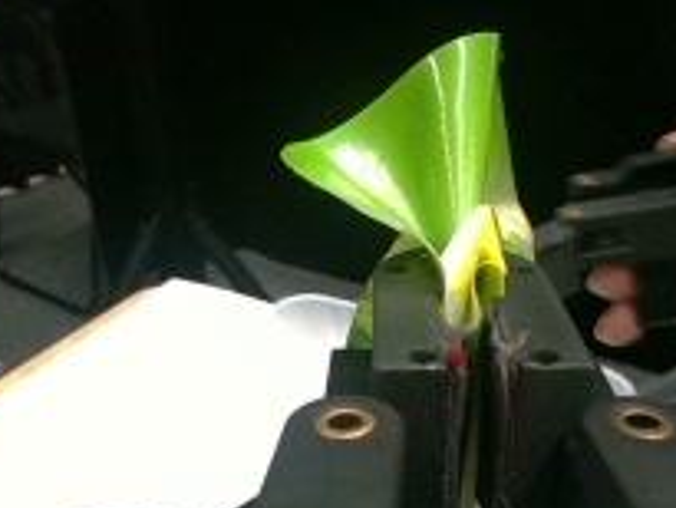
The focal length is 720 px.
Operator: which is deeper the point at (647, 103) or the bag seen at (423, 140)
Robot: The point at (647, 103).
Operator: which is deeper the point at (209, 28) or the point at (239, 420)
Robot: The point at (209, 28).
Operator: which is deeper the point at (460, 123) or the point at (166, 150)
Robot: The point at (166, 150).
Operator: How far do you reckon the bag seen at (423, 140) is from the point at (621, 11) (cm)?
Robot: 93.1 cm.
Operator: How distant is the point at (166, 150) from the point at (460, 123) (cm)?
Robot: 128.7 cm.
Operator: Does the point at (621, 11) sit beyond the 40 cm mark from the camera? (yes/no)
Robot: Yes.
